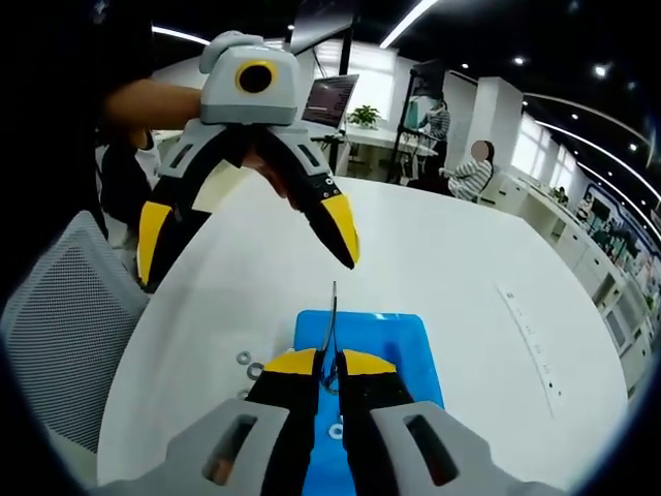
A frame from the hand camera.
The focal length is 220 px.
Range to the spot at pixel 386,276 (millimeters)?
324
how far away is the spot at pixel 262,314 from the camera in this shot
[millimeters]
242
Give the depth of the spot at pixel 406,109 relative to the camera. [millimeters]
1447
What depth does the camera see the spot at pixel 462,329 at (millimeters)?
253
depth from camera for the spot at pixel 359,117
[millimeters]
2533
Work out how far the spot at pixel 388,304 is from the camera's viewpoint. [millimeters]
280
